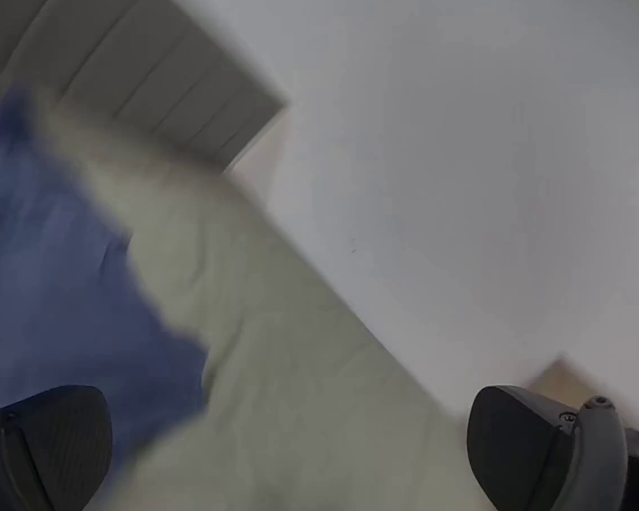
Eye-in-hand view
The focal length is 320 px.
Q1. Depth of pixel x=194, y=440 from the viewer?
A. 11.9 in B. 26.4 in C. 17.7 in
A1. A. 11.9 in

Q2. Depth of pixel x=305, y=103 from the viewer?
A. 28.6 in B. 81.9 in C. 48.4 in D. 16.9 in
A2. C. 48.4 in

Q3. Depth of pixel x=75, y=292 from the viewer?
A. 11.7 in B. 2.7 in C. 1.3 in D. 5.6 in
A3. A. 11.7 in

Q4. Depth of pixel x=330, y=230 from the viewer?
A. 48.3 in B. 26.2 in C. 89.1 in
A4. A. 48.3 in

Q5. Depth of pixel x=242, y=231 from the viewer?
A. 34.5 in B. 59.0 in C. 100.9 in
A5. A. 34.5 in

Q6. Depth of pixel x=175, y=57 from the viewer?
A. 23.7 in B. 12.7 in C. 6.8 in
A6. A. 23.7 in

